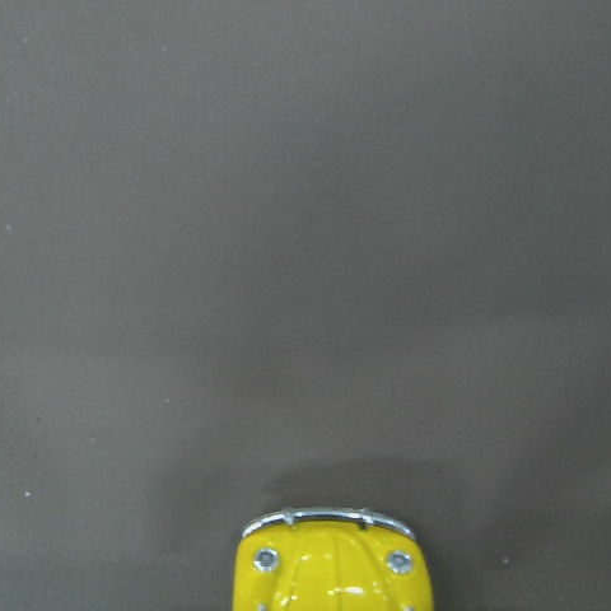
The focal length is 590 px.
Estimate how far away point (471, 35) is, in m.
0.146
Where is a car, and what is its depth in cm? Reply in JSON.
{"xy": [313, 559], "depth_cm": 14.0}
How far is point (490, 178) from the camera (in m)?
0.149
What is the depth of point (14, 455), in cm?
15.9
